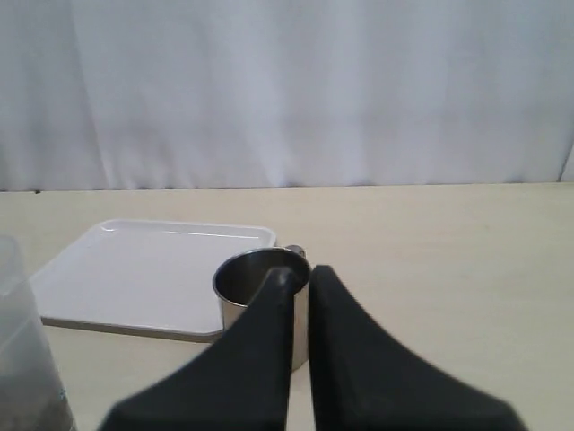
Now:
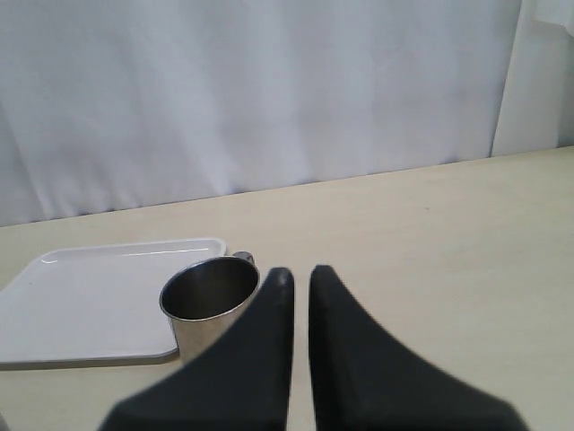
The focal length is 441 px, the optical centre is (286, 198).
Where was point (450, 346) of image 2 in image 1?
[500, 372]
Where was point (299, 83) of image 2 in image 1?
[368, 83]
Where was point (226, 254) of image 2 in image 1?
[276, 245]
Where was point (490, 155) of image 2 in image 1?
[559, 180]
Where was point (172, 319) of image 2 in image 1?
[223, 301]
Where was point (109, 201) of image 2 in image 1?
[168, 179]
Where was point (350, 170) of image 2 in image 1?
[408, 177]
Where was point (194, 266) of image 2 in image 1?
[248, 253]
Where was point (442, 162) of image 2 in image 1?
[507, 180]
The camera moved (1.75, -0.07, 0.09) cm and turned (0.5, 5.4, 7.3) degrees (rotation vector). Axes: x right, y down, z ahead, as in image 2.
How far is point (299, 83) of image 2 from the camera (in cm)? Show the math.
Match in image 1: (368, 83)
Lens distortion: small
With the camera's turn undone = (368, 83) rotated by (-0.5, -5.4, -7.3) degrees = (311, 82)
Parallax in x = 311 − 299 = 12 px
Pixels from centre = 311 − 286 = 25 px
Depth = (focal length × move right − pixels from centre × move ahead) ÷ parallax = (441 × 1.75 − 25 × 0.09) ÷ 12 = (771.75 − 2.25) ÷ 12 = 769.5 ÷ 12 = 64.1 cm
